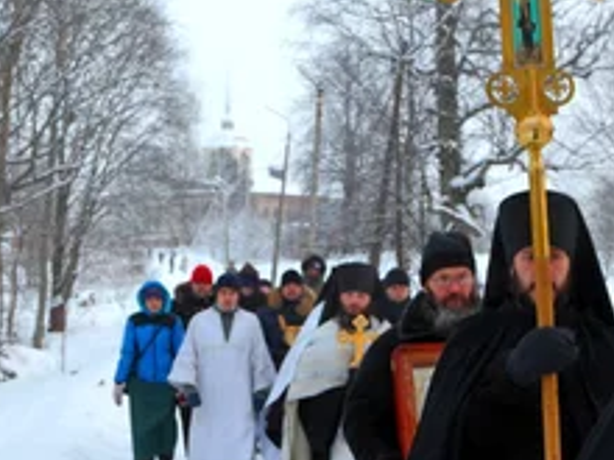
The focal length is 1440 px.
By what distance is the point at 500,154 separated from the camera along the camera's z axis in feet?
63.2

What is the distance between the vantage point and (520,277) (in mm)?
4567

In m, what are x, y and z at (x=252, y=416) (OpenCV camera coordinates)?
(-0.45, 1.55, 11.93)

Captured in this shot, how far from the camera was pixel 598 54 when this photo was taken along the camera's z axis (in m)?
20.4

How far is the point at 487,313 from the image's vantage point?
4.56 metres

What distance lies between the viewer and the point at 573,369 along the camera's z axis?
432 cm

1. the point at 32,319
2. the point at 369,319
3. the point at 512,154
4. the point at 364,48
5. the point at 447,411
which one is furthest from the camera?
the point at 32,319

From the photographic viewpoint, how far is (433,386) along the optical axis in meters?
4.41

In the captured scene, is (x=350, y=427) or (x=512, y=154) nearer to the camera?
(x=350, y=427)

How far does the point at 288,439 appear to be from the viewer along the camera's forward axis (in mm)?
8841

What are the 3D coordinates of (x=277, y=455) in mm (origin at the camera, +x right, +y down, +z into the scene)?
(-264, 2052, 13022)

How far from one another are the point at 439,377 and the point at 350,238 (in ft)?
76.1

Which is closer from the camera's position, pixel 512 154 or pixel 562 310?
pixel 562 310

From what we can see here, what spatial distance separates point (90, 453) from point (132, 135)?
68.1ft

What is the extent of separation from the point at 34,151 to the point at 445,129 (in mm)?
6837

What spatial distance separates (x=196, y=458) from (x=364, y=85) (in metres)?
13.4

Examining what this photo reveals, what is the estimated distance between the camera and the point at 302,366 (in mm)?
8968

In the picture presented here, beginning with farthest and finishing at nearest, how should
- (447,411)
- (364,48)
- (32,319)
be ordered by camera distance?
(32,319) → (364,48) → (447,411)

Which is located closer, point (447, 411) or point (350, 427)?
point (447, 411)

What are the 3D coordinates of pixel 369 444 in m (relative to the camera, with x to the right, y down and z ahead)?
(0.25, 0.86, 5.75)

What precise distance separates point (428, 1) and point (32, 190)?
260 inches

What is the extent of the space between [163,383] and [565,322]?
9.14 metres

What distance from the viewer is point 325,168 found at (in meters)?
36.3
